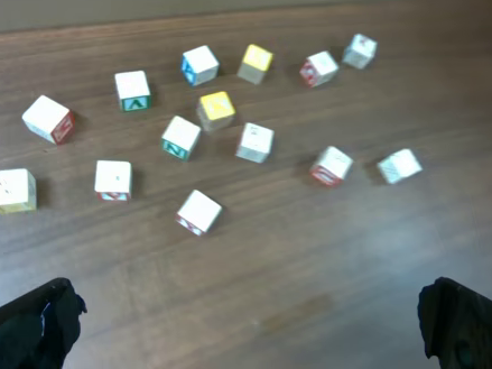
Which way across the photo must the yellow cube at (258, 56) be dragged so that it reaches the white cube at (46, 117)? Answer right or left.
left
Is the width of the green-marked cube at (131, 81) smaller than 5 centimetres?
Yep
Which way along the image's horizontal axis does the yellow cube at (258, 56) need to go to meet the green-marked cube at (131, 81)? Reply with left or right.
left
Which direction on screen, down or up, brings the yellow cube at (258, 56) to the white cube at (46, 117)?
down
